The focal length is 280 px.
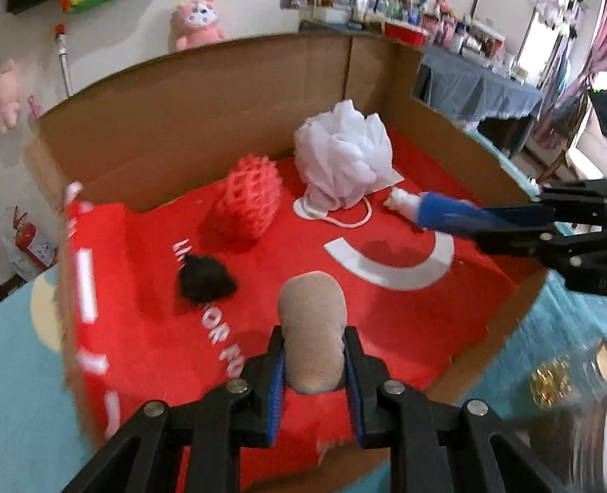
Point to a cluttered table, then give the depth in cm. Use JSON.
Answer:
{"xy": [472, 80], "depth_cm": 64.9}

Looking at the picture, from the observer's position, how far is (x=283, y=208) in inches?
9.78

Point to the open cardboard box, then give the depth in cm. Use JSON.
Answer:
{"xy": [205, 97], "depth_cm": 19.5}

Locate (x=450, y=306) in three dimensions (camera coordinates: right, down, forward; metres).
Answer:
(0.119, 0.047, 0.200)

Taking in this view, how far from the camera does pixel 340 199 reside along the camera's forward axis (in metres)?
0.25

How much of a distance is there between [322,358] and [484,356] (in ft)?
0.42

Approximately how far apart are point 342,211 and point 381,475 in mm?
216

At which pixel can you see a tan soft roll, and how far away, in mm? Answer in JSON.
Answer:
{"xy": [312, 326], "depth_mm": 100}

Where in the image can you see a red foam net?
(251, 198)

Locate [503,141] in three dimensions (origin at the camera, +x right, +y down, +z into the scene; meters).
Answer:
(1.163, -0.644, 1.246)

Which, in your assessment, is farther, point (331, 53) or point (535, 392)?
point (331, 53)

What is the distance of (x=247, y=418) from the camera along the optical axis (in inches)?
2.70

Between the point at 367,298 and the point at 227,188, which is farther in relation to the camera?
the point at 367,298

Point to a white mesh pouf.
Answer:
(343, 152)

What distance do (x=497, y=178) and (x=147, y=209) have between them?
0.34 m

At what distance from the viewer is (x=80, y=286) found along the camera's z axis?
14.4 centimetres

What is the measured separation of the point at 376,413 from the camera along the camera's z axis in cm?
6.7

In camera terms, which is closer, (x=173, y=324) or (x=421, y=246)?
(x=173, y=324)

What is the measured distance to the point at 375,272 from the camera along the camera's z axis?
0.701 ft

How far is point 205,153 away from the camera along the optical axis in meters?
0.24

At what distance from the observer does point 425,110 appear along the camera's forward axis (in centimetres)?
25.8

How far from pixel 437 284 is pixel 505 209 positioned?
86mm
